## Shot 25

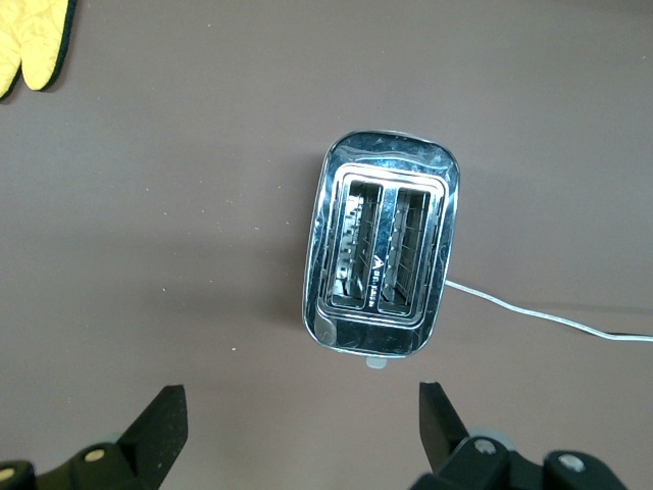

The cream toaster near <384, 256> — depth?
Maybe 0.430 metres.

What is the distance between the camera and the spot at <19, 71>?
It's roughly 0.575 metres from the lens.

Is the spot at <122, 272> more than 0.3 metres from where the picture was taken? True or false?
true

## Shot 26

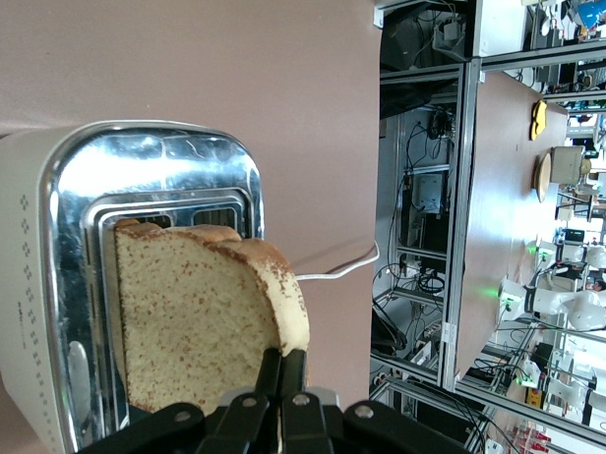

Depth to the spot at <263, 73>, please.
Roughly 0.517 metres.

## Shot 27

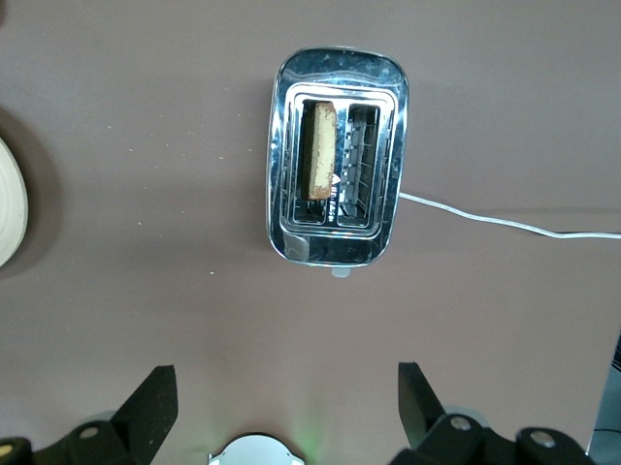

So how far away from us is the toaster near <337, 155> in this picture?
Its depth is about 0.422 metres.

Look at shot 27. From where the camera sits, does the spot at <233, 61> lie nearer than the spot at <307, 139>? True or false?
false

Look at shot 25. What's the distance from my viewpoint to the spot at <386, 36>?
It's roughly 0.577 metres from the lens.

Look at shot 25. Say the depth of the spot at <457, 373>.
Depth: 0.630 metres.

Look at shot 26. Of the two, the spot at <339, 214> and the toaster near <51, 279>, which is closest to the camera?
The closer one is the toaster near <51, 279>.

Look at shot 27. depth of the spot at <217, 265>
Looks like 0.636 metres.

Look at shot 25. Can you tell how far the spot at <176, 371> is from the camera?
It's roughly 0.624 metres from the lens.

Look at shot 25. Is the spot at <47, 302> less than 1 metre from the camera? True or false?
true

